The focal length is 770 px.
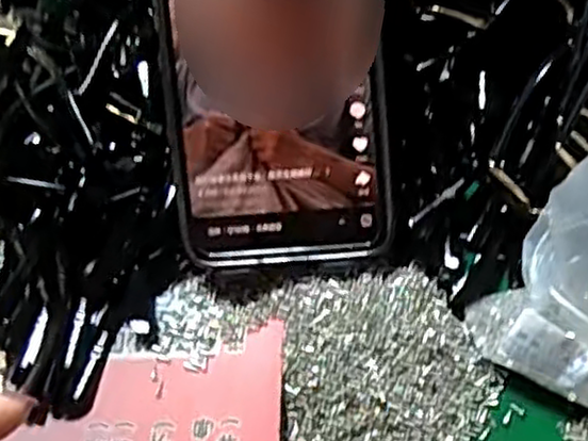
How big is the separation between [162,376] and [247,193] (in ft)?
0.249

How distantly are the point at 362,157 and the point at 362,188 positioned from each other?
0.037 feet

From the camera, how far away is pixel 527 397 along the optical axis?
27.7cm

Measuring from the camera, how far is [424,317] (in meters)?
0.281

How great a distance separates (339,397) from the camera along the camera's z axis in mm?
277

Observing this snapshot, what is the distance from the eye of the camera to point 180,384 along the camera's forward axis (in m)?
0.297

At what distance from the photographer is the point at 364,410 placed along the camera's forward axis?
0.275m

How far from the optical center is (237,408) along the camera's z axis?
0.286m

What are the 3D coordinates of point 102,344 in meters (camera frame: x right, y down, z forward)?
(-0.070, 0.046, 0.306)

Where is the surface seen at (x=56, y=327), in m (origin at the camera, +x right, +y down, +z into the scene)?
(-0.087, 0.040, 0.306)

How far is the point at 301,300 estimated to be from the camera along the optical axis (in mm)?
289

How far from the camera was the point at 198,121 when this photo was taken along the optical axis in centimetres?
28.1

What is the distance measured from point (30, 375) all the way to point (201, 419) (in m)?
0.067

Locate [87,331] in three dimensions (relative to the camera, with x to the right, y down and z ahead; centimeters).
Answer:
(-7.5, 4.1, 30.5)

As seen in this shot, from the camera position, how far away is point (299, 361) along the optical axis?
0.926 ft
